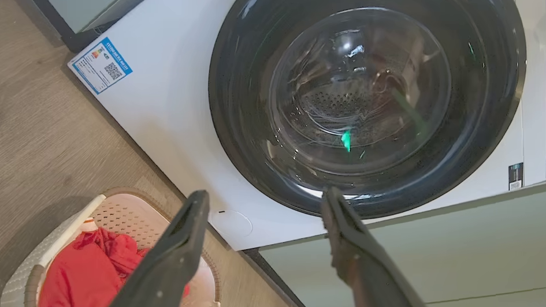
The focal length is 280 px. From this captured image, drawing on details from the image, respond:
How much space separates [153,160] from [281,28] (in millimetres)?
410

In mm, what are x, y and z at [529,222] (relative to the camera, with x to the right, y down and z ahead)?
(548, 147, 582)

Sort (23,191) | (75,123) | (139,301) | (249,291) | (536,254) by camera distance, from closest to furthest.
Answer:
(139,301) → (23,191) → (75,123) → (536,254) → (249,291)

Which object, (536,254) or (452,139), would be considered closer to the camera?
(452,139)

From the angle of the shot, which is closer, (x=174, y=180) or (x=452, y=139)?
(x=452, y=139)

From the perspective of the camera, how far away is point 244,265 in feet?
2.820

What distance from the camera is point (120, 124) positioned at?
0.621 meters

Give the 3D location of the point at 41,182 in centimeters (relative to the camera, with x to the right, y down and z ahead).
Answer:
(-37.8, 4.8, 45.1)

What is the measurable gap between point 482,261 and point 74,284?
863 mm

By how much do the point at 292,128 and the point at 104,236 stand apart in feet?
1.232

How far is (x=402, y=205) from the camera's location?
0.539 metres

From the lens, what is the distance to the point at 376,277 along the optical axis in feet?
0.228

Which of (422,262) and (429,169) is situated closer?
(429,169)

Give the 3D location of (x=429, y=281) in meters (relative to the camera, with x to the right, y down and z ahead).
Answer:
(0.439, 0.361, 0.777)

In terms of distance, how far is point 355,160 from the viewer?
546mm

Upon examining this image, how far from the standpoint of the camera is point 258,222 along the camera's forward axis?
69.8 cm

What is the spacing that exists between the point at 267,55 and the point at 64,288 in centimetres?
44.5

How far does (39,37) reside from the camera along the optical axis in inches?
20.60

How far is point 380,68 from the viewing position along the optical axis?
44.6 centimetres

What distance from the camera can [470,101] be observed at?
0.422m

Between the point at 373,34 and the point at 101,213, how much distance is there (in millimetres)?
512

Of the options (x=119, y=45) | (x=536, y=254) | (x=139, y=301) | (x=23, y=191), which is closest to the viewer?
(x=139, y=301)

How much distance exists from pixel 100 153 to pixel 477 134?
0.678 metres
